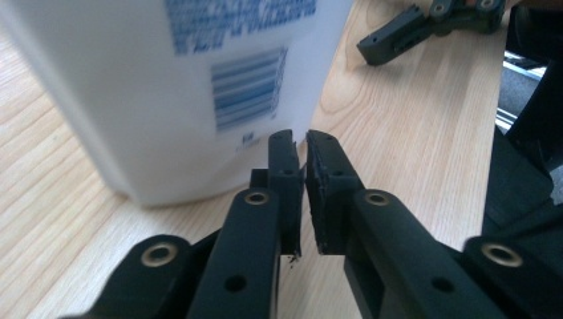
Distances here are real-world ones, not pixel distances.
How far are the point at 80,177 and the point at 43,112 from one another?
45 millimetres

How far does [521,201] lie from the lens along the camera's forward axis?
0.651 ft

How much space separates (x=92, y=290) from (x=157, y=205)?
39mm

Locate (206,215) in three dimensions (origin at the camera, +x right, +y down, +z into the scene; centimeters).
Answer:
(-3.3, 2.6, 13.0)

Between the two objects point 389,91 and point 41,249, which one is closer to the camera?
point 41,249

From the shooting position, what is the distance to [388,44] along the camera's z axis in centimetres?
17.6

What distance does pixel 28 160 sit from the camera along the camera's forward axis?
0.130m

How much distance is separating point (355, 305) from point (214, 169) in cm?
8.3

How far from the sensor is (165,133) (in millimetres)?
95

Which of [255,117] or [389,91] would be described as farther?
[389,91]

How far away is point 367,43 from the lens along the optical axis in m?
0.177

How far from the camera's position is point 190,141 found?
0.103 metres

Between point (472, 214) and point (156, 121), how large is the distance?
0.508 feet

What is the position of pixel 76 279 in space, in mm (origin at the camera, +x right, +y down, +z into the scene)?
(-79, 47, 110)

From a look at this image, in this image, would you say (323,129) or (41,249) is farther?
(323,129)

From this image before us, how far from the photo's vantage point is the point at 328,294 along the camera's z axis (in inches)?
4.76

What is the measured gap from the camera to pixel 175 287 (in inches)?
2.10

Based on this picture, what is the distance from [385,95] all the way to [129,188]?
0.504 feet

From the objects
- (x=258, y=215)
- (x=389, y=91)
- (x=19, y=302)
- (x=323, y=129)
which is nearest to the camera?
(x=258, y=215)

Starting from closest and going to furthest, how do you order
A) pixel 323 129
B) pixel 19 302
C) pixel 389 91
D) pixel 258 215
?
pixel 258 215
pixel 19 302
pixel 323 129
pixel 389 91

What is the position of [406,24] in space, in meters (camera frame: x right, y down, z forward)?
(0.075, -0.080, 0.170)

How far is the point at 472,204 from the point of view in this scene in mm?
151

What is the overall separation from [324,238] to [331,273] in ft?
0.159
